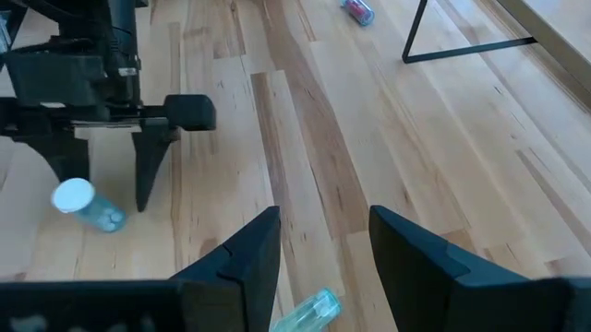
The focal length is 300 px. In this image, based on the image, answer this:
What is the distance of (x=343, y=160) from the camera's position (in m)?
0.316

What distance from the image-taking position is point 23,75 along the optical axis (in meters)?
0.184

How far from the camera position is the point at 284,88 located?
0.370 metres

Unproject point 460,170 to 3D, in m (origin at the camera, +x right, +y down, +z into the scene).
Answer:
(0.166, 0.004, 0.311)

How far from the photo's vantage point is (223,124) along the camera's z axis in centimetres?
34.1

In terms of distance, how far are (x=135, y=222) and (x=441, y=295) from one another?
0.941ft

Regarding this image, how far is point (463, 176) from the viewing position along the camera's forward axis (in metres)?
0.307

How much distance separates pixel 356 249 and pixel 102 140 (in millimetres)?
295

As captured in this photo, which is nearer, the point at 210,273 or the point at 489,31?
the point at 210,273

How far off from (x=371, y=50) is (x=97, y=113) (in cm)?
33.3

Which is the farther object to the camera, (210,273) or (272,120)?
(272,120)

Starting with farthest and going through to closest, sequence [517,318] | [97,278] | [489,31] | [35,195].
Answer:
[489,31] > [35,195] > [97,278] > [517,318]

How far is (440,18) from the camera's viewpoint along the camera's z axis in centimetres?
44.7

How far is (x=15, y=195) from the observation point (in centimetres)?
29.2

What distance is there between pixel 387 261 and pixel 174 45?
429mm

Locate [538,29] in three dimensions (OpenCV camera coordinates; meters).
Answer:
(0.166, -0.097, 0.207)

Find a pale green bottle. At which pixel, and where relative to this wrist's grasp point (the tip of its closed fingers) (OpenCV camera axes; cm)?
[305, 314], offset (-0.8, 9.4, 11.7)

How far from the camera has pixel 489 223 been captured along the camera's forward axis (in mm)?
280
